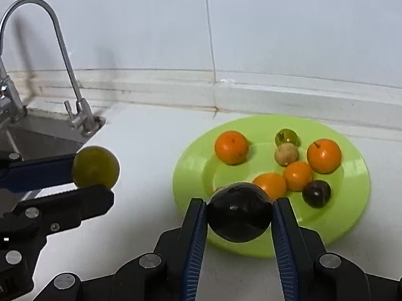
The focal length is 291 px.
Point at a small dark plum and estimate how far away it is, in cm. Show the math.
Location: (318, 192)
Edges: (301, 194), (331, 194)
Size in the image = 331 − 301 = 30 px
True size ≈ 3.0 cm
Depth = focal length × true size ÷ size in the image = 291 × 3.0 ÷ 30 = 29.1 cm
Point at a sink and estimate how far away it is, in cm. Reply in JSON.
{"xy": [37, 134], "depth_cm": 48.0}
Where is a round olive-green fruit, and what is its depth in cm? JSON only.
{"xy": [95, 166], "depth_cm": 14.3}
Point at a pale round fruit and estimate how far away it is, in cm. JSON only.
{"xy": [285, 154], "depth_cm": 32.8}
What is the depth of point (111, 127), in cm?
44.8
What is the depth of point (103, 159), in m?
0.145
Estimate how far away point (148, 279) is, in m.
0.071
